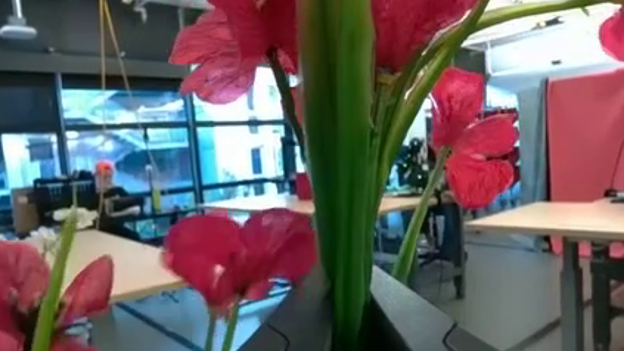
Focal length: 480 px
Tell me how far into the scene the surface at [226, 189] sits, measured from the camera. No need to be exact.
About 5.0 m from the camera.
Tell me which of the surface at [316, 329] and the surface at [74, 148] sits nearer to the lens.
The surface at [316, 329].
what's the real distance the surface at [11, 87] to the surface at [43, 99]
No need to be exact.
0.3 m or so.
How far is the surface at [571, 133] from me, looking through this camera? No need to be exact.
That's 4.6 m.
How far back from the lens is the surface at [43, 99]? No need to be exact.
4.4 m.
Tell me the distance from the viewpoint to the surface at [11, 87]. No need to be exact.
Depth: 4.3 m.
